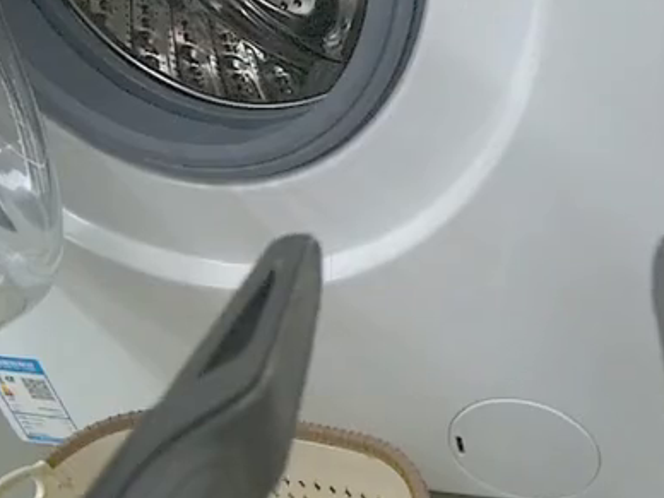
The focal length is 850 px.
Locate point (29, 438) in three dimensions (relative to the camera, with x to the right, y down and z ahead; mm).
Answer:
(-281, 178, 855)

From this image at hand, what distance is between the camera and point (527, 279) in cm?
52.2

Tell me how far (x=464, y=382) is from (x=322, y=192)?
169 millimetres

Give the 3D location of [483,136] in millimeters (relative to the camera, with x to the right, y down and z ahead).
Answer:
(89, -68, 490)

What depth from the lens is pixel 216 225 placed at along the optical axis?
619 mm

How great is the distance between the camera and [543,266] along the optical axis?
511mm

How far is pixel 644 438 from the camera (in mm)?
570

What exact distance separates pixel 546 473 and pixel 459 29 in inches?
13.60

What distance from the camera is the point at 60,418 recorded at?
2.663ft

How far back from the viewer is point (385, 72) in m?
0.495

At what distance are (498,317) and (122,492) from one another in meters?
0.488

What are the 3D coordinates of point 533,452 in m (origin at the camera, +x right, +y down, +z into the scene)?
(0.149, 0.150, 0.617)

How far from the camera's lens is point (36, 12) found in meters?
0.623

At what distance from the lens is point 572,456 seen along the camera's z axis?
23.82 inches

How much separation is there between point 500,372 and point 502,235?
0.117 meters

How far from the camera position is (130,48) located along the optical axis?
0.664 meters

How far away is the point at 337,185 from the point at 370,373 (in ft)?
0.499

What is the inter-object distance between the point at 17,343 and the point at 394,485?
363 millimetres
